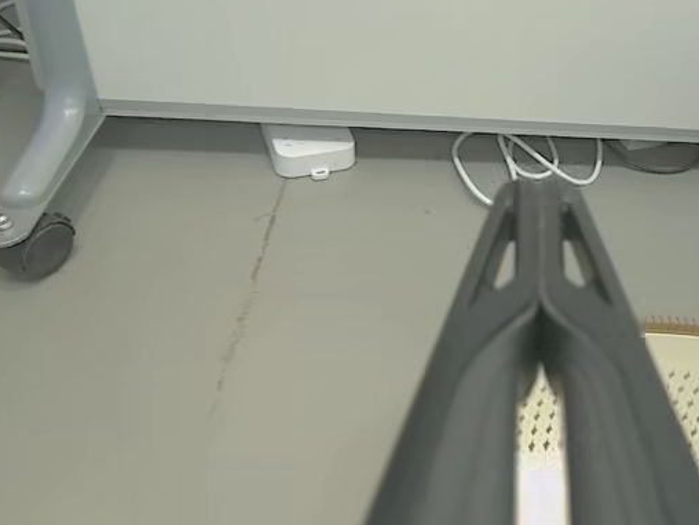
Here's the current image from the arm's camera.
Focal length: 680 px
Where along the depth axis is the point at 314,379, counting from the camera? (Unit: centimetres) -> about 64.0 centimetres
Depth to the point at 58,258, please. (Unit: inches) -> about 29.0 inches
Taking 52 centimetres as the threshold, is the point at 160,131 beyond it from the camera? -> yes
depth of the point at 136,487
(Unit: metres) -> about 0.584 metres
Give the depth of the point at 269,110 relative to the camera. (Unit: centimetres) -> about 79.3 centimetres
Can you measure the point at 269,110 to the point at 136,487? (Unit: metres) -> about 0.396 metres
